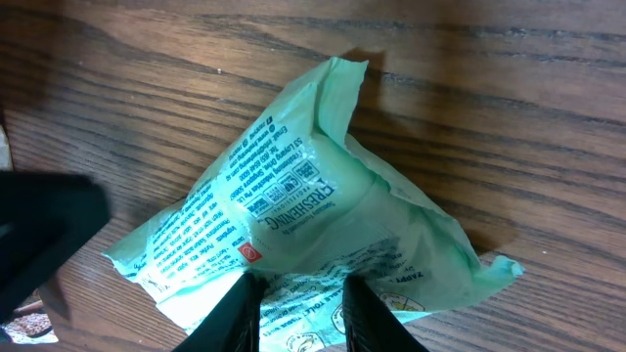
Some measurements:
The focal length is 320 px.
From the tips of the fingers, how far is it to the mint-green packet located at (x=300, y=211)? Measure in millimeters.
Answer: roughly 36 millimeters
